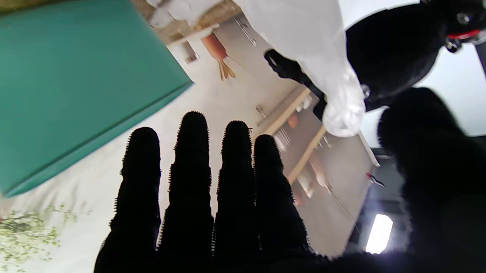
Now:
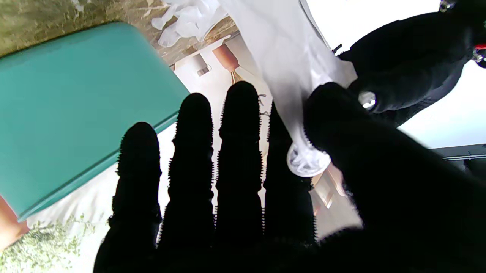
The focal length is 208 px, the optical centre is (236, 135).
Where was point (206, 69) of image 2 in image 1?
[194, 58]
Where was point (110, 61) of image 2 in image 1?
[105, 34]
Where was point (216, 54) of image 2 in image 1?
[205, 42]
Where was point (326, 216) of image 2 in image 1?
[308, 206]
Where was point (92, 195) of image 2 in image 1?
[73, 182]
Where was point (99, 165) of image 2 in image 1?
[95, 140]
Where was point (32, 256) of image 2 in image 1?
[6, 248]
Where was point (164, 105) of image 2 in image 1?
[162, 86]
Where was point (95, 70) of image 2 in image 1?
[88, 42]
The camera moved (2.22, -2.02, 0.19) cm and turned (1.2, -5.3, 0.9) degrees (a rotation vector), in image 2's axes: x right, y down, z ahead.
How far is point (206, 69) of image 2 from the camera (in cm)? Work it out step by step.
Same point in image 1: (194, 58)
Lens distortion: small
Without the rotation = (194, 58) rotated by (-1.2, 5.3, -0.9) degrees = (213, 64)
Parallax in x = 213 - 206 = 7 px, too small to triangulate
Depth by eye ≈ 73.1 cm
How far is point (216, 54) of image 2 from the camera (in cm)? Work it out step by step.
Same point in image 1: (205, 42)
Lens distortion: small
Without the rotation = (205, 42) rotated by (-1.2, 5.3, -0.9) degrees = (223, 48)
Parallax in x = 223 - 216 = 7 px, too small to triangulate
Depth by eye ≈ 75.5 cm
